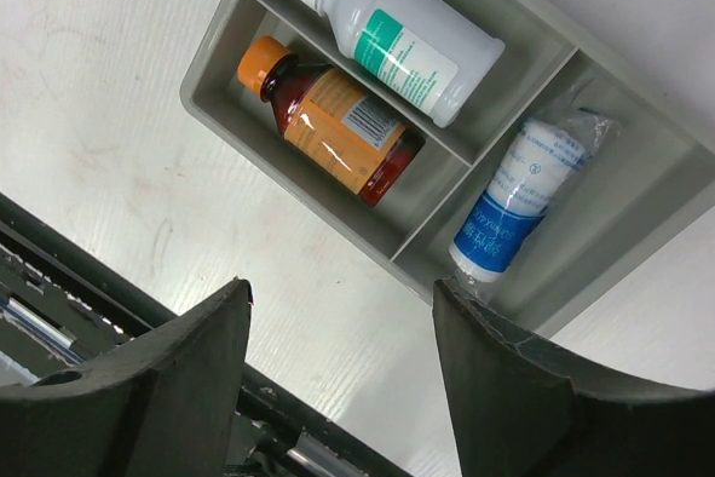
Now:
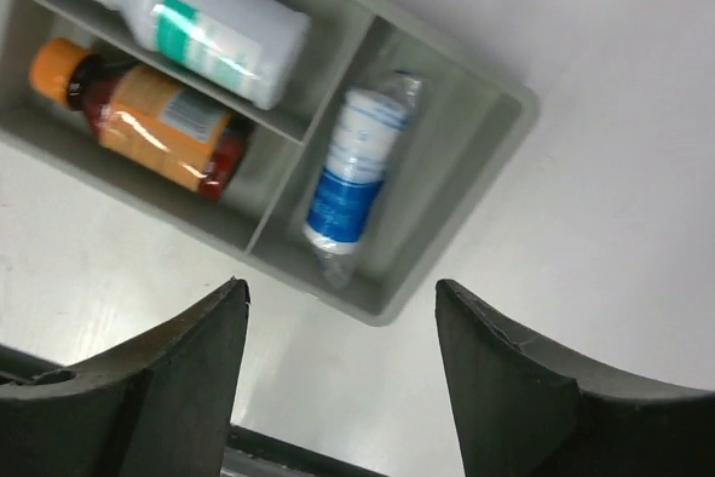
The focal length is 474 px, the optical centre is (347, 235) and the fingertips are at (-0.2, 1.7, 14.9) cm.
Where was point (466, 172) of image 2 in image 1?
[638, 224]
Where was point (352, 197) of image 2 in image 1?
[508, 227]
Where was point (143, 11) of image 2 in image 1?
[350, 21]
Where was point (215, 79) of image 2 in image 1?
[403, 92]
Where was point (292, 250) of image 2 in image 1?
[431, 266]
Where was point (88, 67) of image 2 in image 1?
[287, 65]
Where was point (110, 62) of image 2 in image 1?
[304, 62]
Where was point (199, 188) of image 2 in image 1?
[361, 191]
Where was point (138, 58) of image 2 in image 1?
[329, 62]
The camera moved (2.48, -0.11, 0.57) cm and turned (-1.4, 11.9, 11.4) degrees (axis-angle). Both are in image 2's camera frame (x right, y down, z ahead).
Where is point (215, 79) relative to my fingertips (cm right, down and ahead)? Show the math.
Match in image 1: (403, 92)
Lens distortion: small
Corrected for the turn = (403, 92) rotated by (1.4, -11.9, -11.4) degrees = (274, 80)
Parallax in x = 274 - 215 = 59 px
Pixels from centre = 274 - 347 = -73 px
Depth = (focal length · move right - pixels from centre · move ahead) / parallax = (474 · 2.48 - (-73) · 0.57) / 59 = (1175.52 - (-41.61)) / 59 = 1217.13 / 59 = 20.6 cm
Right of the camera = (x - centre x) · depth / focal length = (215 - 347) · 20.6 / 474 = -5.7 cm
Down from the camera = (y - centre y) · depth / focal length = (79 - 235) · 20.6 / 474 = -6.8 cm
From the fingertips = (right, down, depth) - fingertips = (-5.7, -6.8, 20.6) - (-0.2, 1.7, 14.9) = (-5.5, -8.5, 5.7) cm
Between the fingers? no
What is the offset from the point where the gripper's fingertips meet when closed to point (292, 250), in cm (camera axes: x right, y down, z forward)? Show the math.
Match in image 1: (431, 266)
Lens distortion: small
Corrected for the turn = (431, 266) rotated by (1.4, -11.9, -11.4) degrees = (336, 247)
Parallax in x = 336 - 292 = 44 px
Pixels from centre = 336 - 347 = -11 px
Depth = (focal length · move right - pixels from centre · move ahead) / parallax = (474 · 2.48 - (-11) · 0.57) / 44 = (1175.52 - (-6.27)) / 44 = 1181.79 / 44 = 26.9 cm
Right of the camera = (x - centre x) · depth / focal length = (292 - 347) · 26.9 / 474 = -3.1 cm
Down from the camera = (y - centre y) · depth / focal length = (250 - 235) · 26.9 / 474 = 0.9 cm
From the fingertips = (right, down, depth) - fingertips = (-3.1, 0.9, 26.9) - (-0.2, 1.7, 14.9) = (-2.9, -0.8, 12.0) cm
Between the fingers? no
